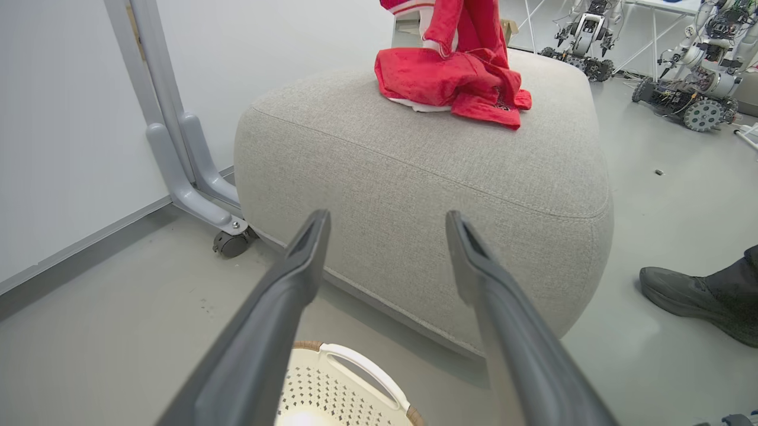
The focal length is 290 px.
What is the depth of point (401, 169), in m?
0.36
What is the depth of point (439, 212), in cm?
34.1
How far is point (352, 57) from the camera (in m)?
1.06
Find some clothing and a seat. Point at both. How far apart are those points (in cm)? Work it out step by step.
Clothing: at (455, 76), depth ≈ 36.5 cm
Seat: at (426, 177), depth ≈ 34.7 cm
Offset across the image ≈ 13.8 cm
Depth offset = 36.5 - 34.7 = 1.8 cm
Total distance = √(offset across the image² + depth offset²) = √(13.8² + 1.8²) = 13.9 cm
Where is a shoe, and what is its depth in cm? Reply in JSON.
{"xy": [681, 289], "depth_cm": 62.9}
